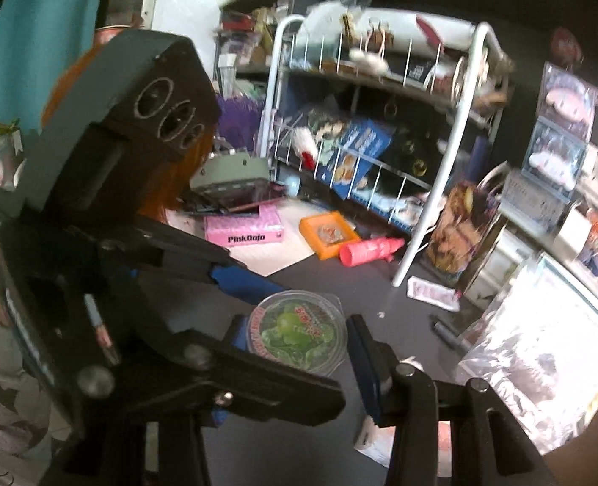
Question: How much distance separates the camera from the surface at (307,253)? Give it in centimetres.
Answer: Approx. 36.9 cm

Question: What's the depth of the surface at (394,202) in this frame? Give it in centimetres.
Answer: Approx. 33.3 cm

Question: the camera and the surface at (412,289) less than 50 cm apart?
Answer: Yes

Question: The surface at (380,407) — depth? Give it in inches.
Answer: Approx. 2.6 in

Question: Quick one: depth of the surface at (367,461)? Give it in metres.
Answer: Approx. 0.151 m

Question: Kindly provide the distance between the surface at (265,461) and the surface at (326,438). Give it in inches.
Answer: Approx. 2.1 in

